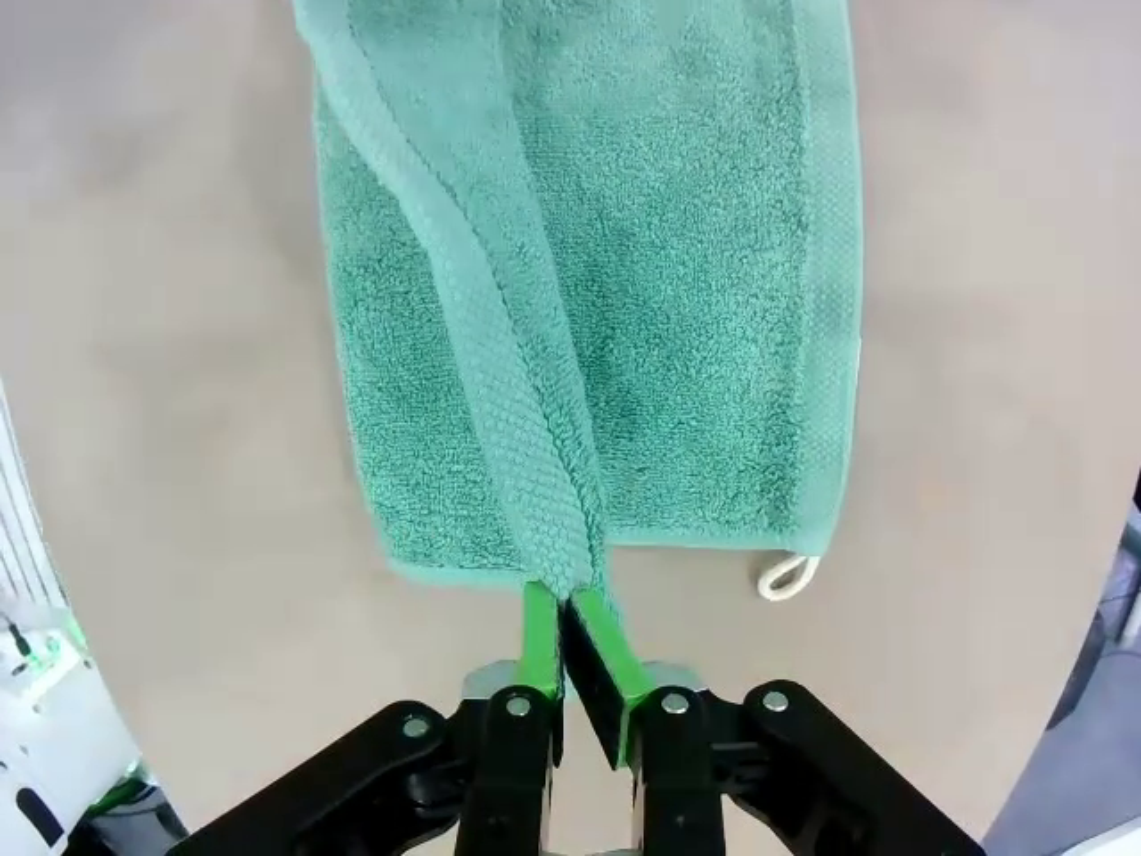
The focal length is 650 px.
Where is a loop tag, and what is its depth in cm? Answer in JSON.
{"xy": [783, 575], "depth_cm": 26.2}
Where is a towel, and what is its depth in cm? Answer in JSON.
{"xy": [696, 288], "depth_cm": 22.1}
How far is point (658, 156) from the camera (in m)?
0.207
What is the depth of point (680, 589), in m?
0.265
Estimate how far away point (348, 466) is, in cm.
25.2
